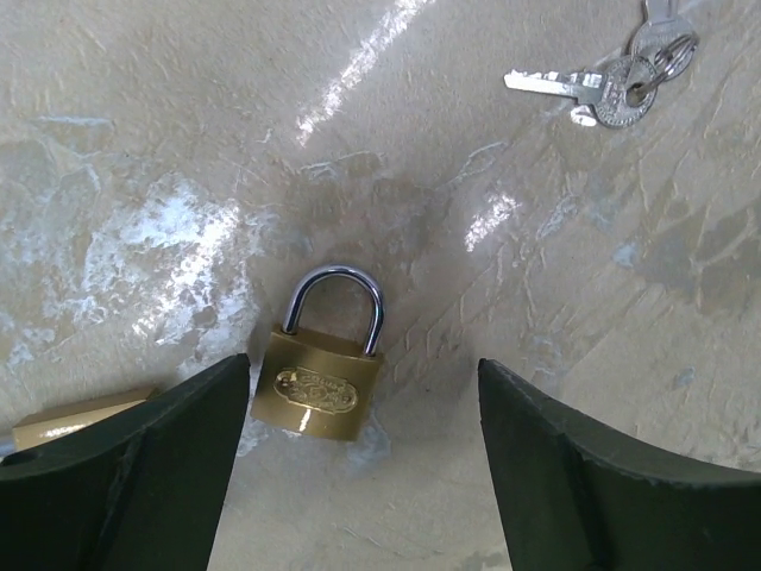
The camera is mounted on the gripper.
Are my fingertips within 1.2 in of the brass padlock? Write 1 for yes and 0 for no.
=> 1
